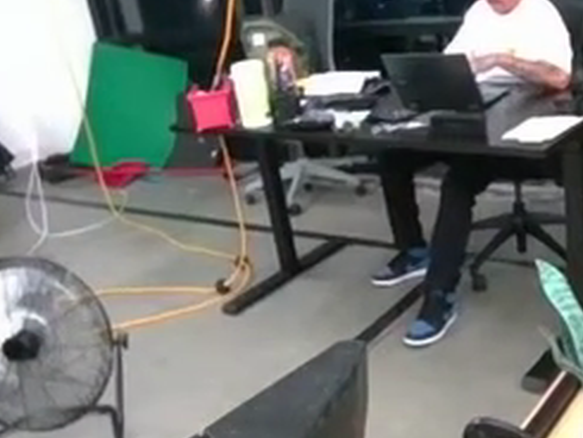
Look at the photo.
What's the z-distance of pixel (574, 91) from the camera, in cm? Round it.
245 cm
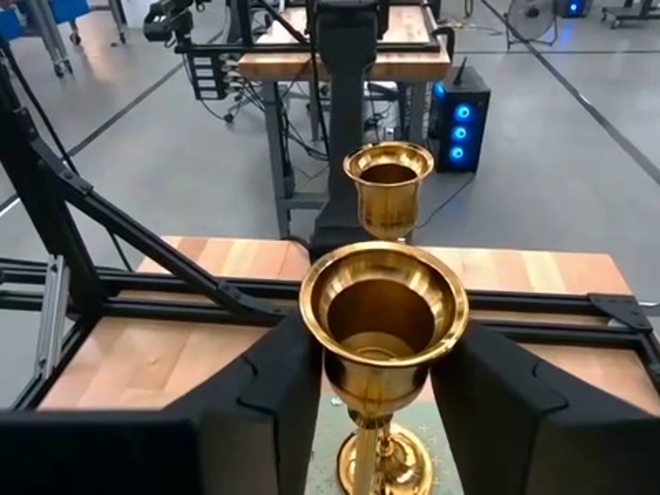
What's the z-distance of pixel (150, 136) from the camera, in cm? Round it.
309 cm
